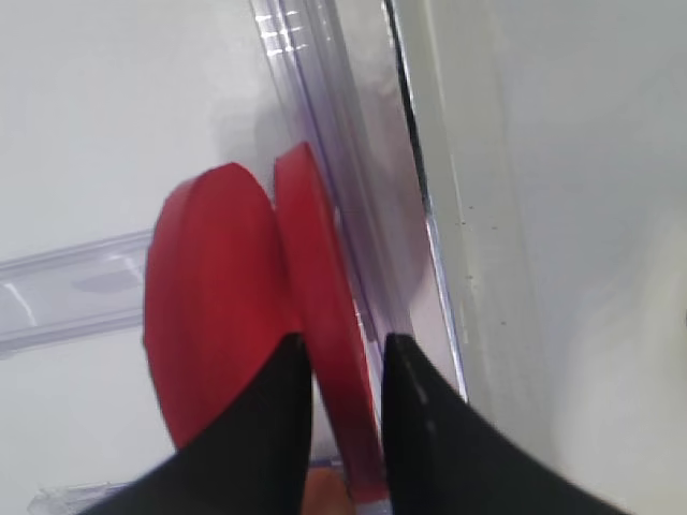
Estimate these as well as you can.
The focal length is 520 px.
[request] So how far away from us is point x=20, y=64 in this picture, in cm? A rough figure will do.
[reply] around 16 centimetres
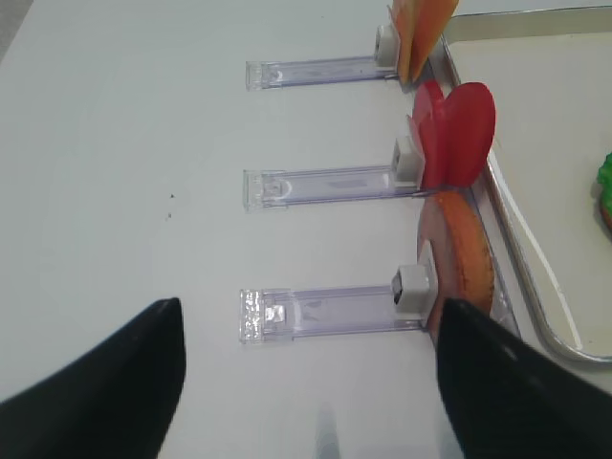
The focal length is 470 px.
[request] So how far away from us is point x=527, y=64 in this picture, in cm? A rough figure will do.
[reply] around 47 centimetres
